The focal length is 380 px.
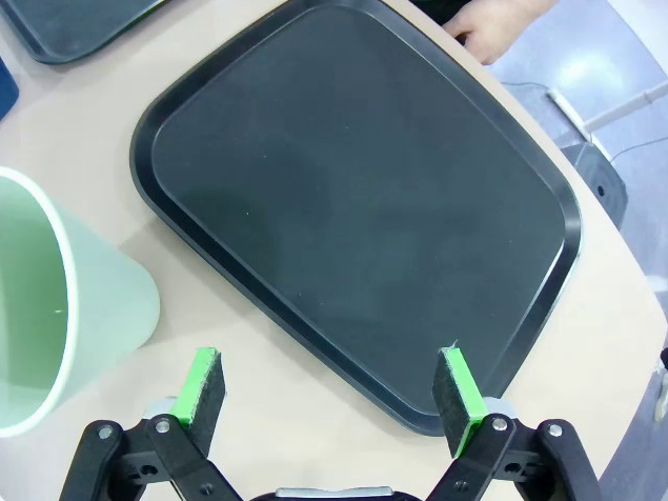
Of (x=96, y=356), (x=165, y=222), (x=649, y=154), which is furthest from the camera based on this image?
(x=649, y=154)

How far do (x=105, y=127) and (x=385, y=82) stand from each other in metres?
0.23

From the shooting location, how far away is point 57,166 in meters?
0.23

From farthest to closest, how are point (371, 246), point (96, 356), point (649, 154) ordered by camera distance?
point (649, 154), point (371, 246), point (96, 356)

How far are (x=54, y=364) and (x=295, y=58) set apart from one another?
27.5 centimetres

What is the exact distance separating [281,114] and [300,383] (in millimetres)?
197

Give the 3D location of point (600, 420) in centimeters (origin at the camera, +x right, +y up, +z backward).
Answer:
(28.9, -18.3, -31.0)

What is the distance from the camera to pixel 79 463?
66 millimetres

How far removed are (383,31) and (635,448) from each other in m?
2.18

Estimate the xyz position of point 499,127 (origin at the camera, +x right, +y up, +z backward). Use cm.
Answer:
(15.0, 11.2, -31.2)

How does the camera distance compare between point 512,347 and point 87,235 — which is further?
point 512,347

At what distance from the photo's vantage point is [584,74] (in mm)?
1473

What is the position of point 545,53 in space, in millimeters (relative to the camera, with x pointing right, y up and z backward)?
(993, 936, -1426)

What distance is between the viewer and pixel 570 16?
5.055 feet

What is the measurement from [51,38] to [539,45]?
1874mm

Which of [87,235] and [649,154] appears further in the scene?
[649,154]

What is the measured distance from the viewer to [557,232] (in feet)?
1.03

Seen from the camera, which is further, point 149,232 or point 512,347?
point 512,347

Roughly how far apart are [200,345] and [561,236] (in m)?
0.32

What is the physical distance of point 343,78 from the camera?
287 mm

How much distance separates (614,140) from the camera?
57.26 inches

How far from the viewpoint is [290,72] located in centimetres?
27.8

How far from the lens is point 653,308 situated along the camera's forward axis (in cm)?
34.7
